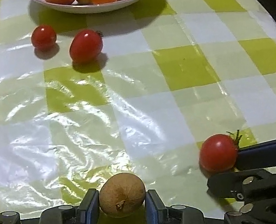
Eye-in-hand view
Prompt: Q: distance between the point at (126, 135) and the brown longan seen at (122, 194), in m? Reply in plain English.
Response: The vector from the point at (126, 135) to the brown longan seen at (122, 194) has a length of 0.074m.

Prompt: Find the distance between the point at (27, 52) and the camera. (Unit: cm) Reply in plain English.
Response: Measured from the camera, the point at (27, 52) is 25.1cm away.

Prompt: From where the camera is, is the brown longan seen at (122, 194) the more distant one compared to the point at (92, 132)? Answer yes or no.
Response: no

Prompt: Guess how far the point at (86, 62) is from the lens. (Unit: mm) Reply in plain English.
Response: The distance from the camera to the point at (86, 62) is 241mm.

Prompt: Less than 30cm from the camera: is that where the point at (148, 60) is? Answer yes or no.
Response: yes

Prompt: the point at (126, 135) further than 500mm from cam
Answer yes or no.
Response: no

